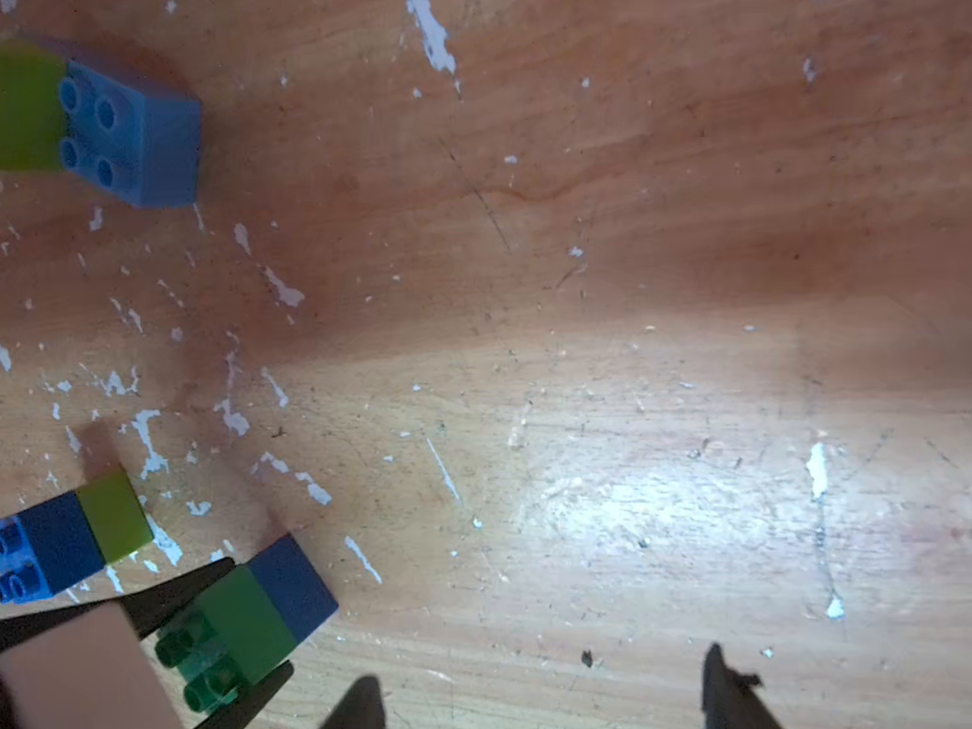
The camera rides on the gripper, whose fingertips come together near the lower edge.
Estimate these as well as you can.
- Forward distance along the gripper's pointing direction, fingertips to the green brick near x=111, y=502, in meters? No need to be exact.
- Around 0.15 meters forward.
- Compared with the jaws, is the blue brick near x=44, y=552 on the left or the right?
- Should be left.
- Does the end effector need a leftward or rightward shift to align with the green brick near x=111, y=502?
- It's left for the green brick near x=111, y=502.
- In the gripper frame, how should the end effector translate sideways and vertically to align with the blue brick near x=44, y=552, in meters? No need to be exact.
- It's 0.20 meters left and 0.09 meters down in the gripper's frame.
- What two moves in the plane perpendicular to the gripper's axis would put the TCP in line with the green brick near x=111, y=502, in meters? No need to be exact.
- Shift 0.19 meters left and 0.09 meters down.
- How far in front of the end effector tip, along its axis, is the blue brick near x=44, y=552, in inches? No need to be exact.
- Looks like 5 inches.
